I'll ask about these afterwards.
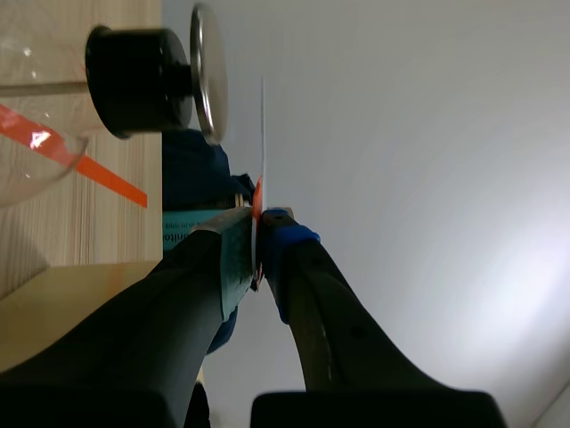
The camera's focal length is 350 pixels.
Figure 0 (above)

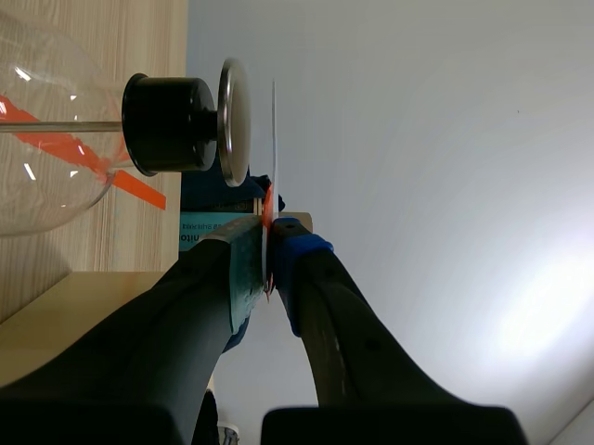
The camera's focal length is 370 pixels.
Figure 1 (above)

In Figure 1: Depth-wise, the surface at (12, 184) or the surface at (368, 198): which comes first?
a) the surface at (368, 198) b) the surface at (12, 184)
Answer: b
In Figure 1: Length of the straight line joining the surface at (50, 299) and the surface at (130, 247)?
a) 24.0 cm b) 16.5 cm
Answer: b
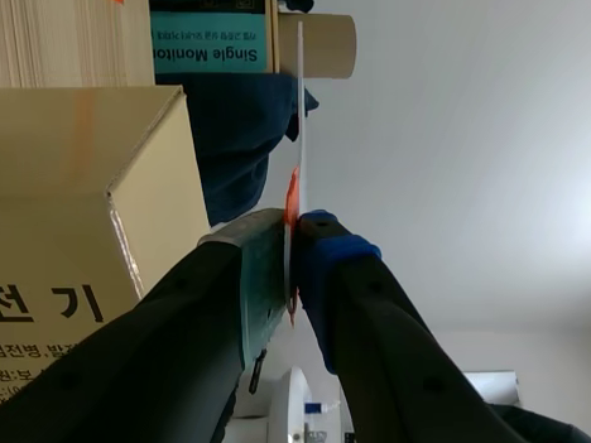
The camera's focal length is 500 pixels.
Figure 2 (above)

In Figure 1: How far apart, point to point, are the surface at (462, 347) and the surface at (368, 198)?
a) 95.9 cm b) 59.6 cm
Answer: a
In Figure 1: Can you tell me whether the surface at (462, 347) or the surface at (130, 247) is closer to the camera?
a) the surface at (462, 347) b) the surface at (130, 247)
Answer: b
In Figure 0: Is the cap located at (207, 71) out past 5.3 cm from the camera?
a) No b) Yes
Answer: b
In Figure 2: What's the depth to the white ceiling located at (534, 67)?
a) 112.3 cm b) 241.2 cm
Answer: a
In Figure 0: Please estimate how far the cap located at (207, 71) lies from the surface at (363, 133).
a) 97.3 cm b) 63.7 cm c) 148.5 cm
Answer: a
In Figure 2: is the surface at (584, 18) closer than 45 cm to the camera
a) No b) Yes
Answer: a
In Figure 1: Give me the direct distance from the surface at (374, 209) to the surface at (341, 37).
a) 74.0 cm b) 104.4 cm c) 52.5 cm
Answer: c
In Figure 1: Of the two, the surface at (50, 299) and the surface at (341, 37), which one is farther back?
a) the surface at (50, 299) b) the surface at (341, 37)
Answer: b
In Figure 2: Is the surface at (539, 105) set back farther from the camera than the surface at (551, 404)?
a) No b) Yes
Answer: a
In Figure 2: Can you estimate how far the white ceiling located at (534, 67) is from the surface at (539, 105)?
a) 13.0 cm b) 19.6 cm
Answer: a
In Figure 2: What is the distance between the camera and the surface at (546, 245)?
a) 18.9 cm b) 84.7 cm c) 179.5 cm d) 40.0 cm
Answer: c
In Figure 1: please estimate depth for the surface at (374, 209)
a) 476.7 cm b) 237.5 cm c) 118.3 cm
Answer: c
